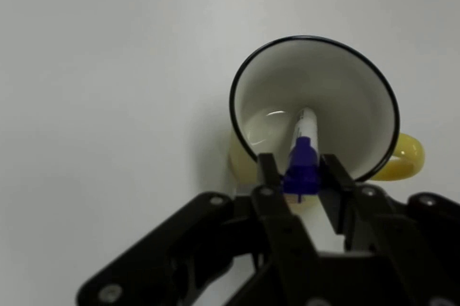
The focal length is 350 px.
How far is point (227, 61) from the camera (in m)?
0.304
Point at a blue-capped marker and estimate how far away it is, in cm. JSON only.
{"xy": [302, 180], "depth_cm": 16.0}
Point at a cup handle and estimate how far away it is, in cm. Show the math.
Pixel: (403, 167)
Endpoints: (391, 180), (418, 140)
Size in the image = sqrt((418 - 391)**2 + (180 - 140)**2) = 48 px
Real size ~ 3.1 cm
Depth = focal length * real size / size in the image = 350 * 3.1 / 48 = 22.6 cm
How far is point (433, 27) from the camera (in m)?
0.333
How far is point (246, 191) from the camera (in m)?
0.259
